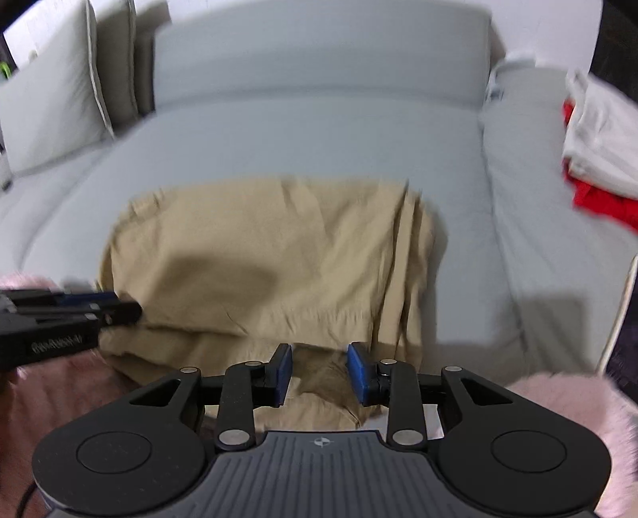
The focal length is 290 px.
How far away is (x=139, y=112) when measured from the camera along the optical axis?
63.6 cm

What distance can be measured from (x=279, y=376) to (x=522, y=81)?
58.9 cm

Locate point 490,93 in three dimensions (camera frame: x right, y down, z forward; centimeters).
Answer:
(30.2, -33.9, 39.4)

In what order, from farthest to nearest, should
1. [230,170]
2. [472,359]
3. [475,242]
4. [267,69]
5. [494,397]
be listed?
[267,69]
[230,170]
[475,242]
[472,359]
[494,397]

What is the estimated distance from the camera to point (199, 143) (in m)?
0.422

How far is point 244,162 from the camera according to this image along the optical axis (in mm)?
368

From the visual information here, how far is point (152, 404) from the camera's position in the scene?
0.221 feet

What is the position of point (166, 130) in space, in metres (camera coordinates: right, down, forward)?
(-0.326, -0.310, 0.492)

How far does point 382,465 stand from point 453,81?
61.7 cm

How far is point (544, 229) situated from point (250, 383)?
0.309 meters

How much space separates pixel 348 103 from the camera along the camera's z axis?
45.0 centimetres

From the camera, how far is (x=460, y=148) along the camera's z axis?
35.4 centimetres

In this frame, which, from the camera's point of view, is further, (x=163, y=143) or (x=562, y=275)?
(x=163, y=143)

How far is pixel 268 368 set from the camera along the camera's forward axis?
0.320 ft

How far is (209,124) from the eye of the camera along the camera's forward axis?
460mm

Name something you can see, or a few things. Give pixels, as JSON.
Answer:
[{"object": "pale piped pillow", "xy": [52, 111]}]

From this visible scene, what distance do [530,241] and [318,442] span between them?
29.3 cm

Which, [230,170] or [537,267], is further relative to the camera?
[230,170]
